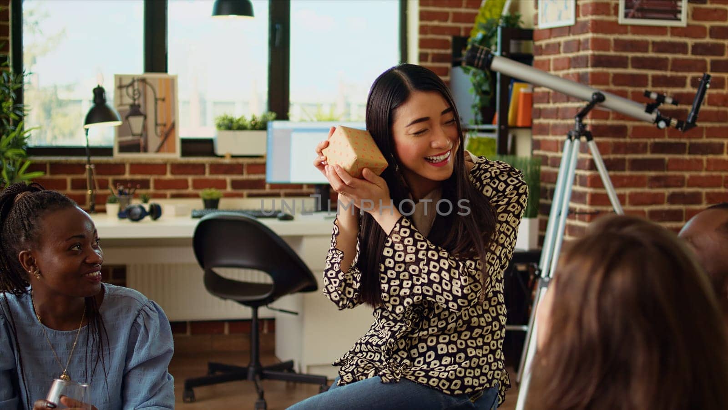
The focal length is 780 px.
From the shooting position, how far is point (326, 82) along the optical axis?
440cm

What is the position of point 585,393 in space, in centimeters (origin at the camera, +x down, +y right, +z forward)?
(20, 24, 83)

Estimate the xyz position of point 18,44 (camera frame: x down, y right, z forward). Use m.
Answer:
(-0.82, -1.77, 3.99)

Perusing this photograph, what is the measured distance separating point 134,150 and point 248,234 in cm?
114

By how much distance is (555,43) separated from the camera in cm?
357

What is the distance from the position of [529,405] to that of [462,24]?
3720 mm

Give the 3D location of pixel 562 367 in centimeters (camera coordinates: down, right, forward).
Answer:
(17, 21, 84)

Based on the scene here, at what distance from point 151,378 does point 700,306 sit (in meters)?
1.10

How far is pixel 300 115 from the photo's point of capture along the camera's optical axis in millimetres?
4359

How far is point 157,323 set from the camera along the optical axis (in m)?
1.60

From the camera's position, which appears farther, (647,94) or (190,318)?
(190,318)

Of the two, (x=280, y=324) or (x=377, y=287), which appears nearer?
(x=377, y=287)

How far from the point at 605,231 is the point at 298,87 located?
3644 millimetres

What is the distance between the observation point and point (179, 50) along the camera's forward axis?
4.20 m

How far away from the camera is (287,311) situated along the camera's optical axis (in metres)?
3.57

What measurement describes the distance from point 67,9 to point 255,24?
0.98 meters

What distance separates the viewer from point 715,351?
2.67ft

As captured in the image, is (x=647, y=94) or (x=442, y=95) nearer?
(x=442, y=95)

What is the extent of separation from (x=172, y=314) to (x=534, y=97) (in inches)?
86.5

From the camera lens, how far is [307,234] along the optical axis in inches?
142

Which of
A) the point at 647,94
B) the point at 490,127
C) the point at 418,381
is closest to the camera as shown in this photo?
the point at 418,381

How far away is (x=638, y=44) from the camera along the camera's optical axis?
3359 millimetres

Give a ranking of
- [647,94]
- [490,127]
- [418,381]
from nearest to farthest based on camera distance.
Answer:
[418,381]
[647,94]
[490,127]
